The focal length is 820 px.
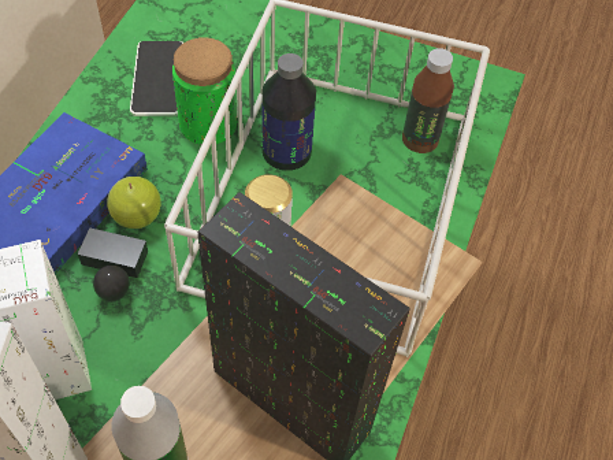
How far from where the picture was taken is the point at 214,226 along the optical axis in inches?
27.33

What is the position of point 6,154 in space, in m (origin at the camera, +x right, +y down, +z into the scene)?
(-0.494, -0.125, 1.342)

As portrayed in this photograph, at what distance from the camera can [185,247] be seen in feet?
3.36

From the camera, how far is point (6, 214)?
99.8 cm

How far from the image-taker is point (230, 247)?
2.243 feet

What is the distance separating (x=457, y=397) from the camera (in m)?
1.61

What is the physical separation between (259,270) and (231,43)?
0.64 meters

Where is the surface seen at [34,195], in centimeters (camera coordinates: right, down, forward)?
(-33.8, -4.4, 101.6)

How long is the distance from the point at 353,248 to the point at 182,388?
27.6cm

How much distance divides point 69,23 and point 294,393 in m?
0.87

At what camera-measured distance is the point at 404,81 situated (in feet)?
3.69

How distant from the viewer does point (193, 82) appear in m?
1.01

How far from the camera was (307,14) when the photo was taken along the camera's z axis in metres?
1.08

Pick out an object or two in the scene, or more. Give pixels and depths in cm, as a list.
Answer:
- bottle [288, 115]: 100.6 cm
- jar [203, 86]: 102.0 cm

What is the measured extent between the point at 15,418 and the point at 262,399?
0.31m
